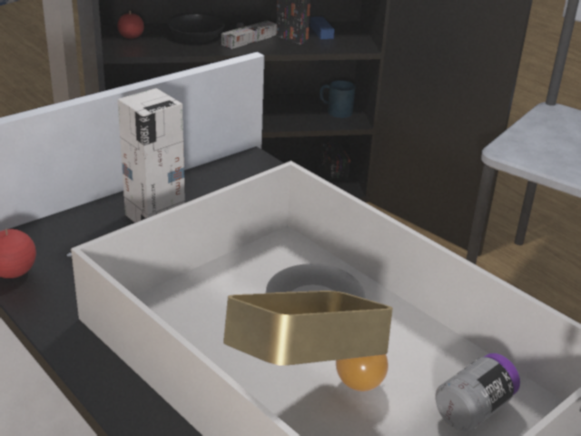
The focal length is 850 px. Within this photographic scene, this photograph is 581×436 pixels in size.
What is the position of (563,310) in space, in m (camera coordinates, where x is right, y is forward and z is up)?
(0.739, 2.302, -0.250)

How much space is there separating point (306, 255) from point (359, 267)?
0.089m

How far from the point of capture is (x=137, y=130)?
51.45 inches

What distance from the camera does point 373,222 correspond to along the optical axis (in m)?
1.263

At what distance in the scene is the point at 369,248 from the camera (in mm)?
1291

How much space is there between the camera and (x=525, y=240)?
2.588 metres

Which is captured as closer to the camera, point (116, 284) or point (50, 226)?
point (116, 284)

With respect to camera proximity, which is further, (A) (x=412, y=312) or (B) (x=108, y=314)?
(A) (x=412, y=312)

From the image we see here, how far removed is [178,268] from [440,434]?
47.1cm

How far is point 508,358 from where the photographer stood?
1151 millimetres

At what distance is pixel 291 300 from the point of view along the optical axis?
3.508 feet

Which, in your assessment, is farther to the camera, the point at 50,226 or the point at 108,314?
the point at 50,226

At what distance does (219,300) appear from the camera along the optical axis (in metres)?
1.249

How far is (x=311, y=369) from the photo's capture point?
44.58 inches

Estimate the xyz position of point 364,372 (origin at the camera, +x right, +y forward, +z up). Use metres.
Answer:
(0.092, 1.061, -0.193)

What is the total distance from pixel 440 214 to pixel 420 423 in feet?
5.034

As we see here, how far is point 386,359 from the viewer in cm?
108.0

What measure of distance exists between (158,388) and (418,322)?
387 millimetres

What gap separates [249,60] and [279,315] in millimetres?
753

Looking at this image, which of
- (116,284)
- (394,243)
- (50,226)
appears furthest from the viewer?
(50,226)

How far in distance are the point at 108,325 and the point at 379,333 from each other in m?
0.368

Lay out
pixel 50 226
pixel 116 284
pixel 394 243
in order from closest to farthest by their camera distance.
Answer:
1. pixel 116 284
2. pixel 394 243
3. pixel 50 226

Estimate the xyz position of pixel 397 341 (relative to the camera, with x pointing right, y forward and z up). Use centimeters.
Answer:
(14.9, 118.7, -17.3)
